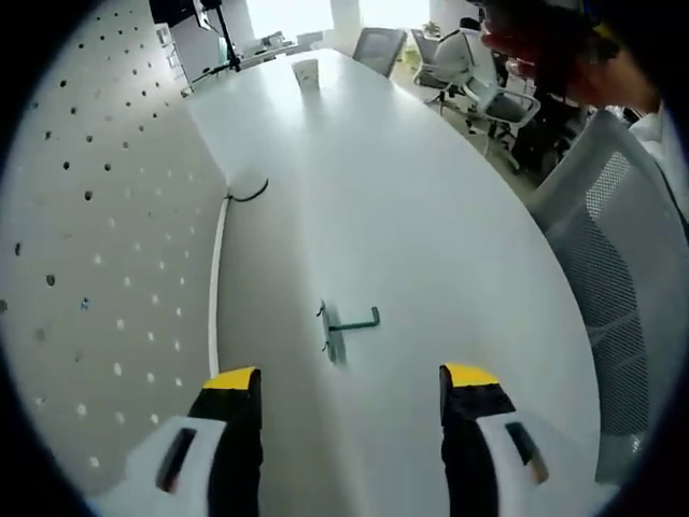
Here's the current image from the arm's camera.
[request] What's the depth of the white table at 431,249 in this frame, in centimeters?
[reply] Approx. 19.3 centimeters
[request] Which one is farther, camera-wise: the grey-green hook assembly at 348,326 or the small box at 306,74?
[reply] The small box
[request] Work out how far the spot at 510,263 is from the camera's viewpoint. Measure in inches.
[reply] Approx. 7.0 inches
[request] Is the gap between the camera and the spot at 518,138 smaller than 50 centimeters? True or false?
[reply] False
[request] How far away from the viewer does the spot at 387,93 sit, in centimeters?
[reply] Approx. 39.5 centimeters
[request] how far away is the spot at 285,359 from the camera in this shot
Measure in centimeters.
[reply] Approx. 15.8 centimeters
